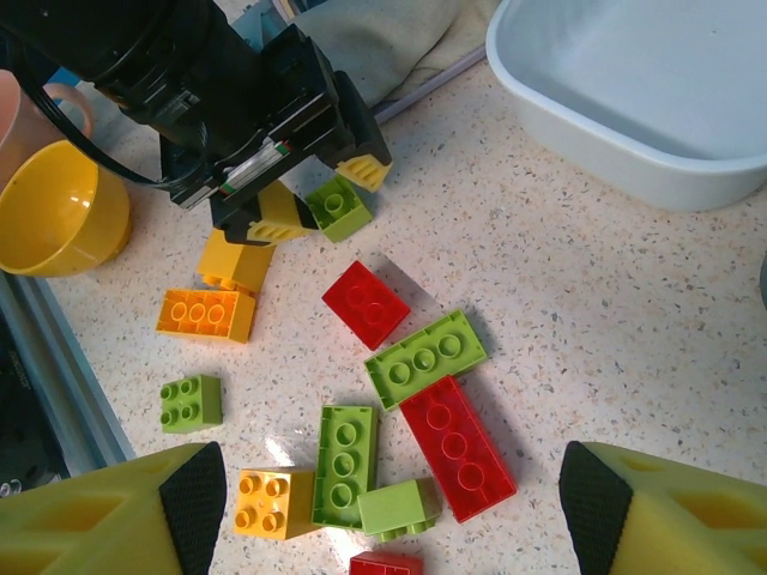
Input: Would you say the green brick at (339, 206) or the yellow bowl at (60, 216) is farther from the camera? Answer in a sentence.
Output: Of the green brick at (339, 206) and the yellow bowl at (60, 216), the one with the larger depth is the yellow bowl.
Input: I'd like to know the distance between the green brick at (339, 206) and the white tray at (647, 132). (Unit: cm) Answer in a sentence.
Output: The 3D distance between the green brick at (339, 206) and the white tray at (647, 132) comes to 18.5 cm.
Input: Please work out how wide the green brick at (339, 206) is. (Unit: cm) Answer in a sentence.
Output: Edge to edge, the green brick at (339, 206) spans 3.3 cm.
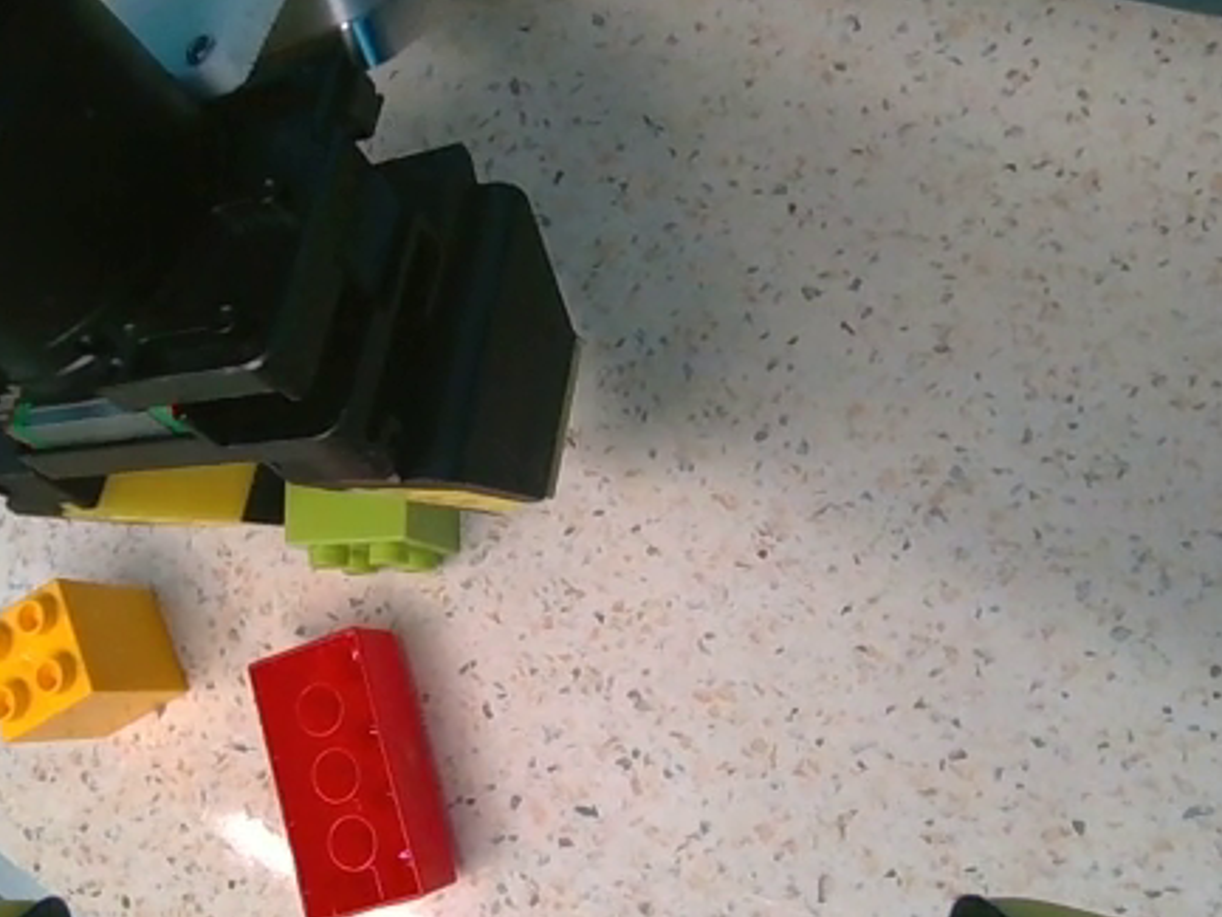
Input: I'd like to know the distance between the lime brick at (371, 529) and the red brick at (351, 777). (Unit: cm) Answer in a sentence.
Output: The 3D distance between the lime brick at (371, 529) and the red brick at (351, 777) comes to 5.8 cm.
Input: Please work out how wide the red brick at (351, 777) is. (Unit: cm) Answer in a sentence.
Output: Edge to edge, the red brick at (351, 777) spans 3.7 cm.
